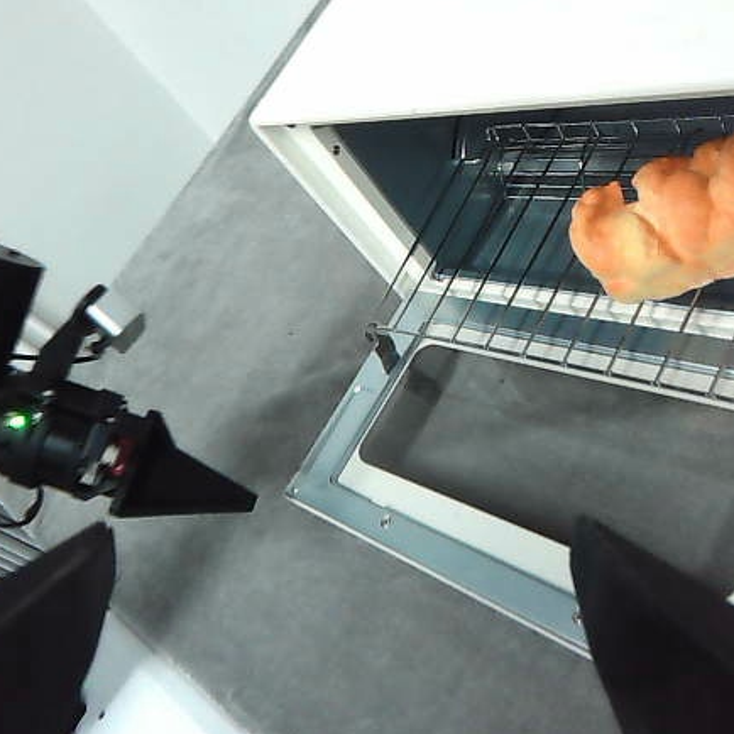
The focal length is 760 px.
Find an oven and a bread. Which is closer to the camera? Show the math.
Oven: pixel (601, 26), depth ~ 27.7 cm
Bread: pixel (709, 207), depth ~ 30.9 cm
Depths: 27.7 < 30.9
Closer to the camera: oven
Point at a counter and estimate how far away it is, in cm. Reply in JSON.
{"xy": [210, 635], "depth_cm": 50.6}
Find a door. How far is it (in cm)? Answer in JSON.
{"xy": [548, 464], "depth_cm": 43.2}
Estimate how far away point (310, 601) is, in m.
0.474
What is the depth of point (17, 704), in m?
0.092
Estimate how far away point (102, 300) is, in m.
0.418
